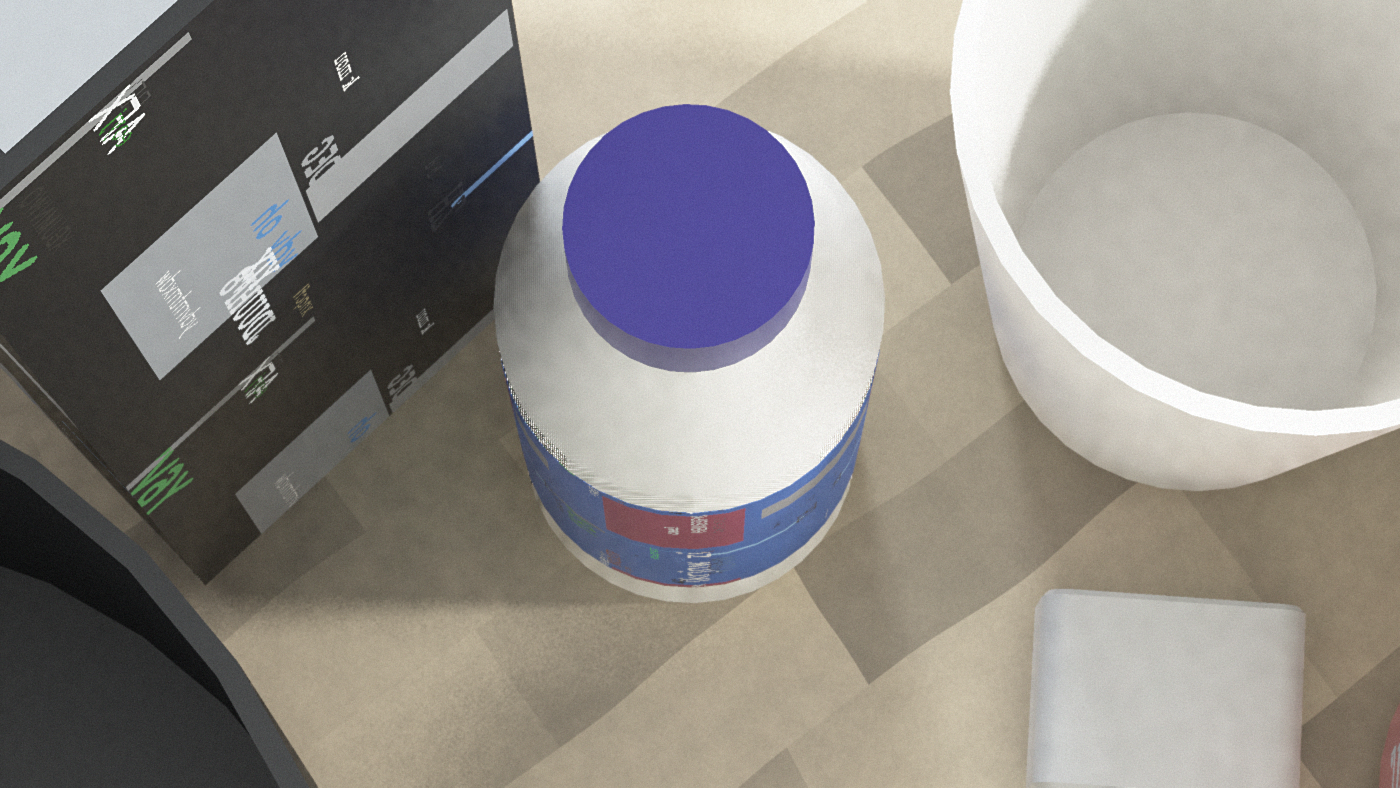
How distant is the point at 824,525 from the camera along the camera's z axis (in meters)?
0.55

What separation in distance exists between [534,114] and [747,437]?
124 mm

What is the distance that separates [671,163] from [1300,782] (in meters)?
0.17

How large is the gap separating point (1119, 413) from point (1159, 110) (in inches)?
3.73

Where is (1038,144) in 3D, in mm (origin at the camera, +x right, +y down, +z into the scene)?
(50, -37, 547)

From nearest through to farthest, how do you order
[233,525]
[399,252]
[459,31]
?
1. [459,31]
2. [399,252]
3. [233,525]

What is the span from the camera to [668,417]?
45.8cm

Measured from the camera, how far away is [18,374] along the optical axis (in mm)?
489

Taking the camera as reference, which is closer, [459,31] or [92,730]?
[459,31]

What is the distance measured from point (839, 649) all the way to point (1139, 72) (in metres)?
0.10

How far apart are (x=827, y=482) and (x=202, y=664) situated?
9.3 cm

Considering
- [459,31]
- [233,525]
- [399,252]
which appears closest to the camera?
[459,31]

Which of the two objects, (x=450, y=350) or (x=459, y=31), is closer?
(x=459, y=31)

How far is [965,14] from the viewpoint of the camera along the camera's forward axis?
46.5 centimetres

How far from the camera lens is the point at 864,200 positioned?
570 mm

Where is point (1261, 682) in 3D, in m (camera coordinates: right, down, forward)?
(0.081, 0.042, 0.536)

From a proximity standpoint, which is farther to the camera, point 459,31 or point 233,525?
point 233,525

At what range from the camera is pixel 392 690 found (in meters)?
0.55

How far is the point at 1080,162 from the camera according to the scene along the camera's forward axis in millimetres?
567

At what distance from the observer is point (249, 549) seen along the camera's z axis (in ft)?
1.83

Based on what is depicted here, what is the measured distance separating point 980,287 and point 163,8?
0.23 metres

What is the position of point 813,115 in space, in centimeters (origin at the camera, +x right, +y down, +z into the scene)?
(1.8, -4.3, 57.3)

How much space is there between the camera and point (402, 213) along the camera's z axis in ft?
1.57
